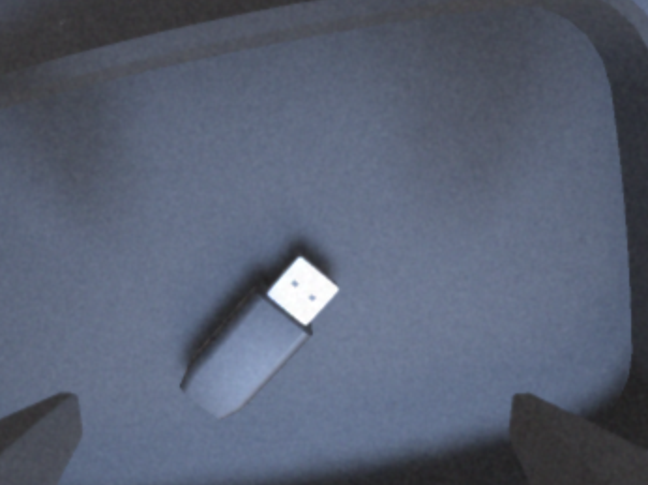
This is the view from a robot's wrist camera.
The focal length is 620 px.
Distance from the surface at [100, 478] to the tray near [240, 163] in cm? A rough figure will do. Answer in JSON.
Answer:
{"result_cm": 10}
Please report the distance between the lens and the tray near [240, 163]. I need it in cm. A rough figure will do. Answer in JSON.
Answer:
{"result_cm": 14}
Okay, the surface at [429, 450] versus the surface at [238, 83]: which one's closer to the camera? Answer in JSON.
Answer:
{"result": "surface at [238, 83]"}
